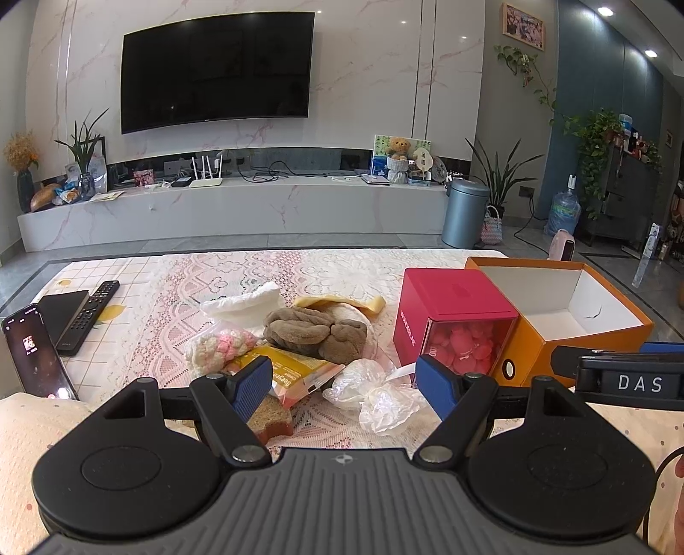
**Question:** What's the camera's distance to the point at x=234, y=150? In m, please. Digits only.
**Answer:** 1.79

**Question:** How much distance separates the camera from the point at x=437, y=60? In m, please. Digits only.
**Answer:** 1.66

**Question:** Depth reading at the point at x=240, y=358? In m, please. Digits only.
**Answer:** 0.35

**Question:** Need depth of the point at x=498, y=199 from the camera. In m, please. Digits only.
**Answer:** 2.03

